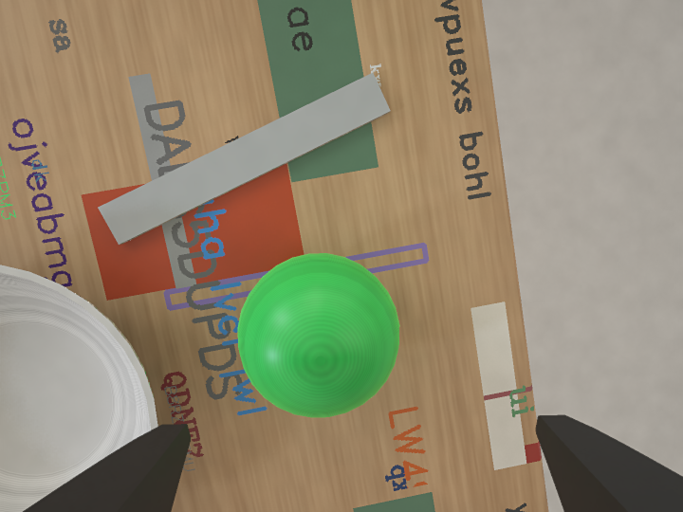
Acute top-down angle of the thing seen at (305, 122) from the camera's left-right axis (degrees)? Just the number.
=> 26
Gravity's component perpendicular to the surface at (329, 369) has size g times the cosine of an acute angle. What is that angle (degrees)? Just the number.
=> 10
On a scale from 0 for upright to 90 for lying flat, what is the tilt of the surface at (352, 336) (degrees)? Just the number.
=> 67
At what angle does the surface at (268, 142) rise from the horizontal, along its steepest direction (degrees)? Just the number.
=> 0
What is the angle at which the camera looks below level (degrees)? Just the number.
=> 83
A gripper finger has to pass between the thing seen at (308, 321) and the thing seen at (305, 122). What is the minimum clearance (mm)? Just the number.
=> 45
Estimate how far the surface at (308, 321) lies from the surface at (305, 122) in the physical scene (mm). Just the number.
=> 100
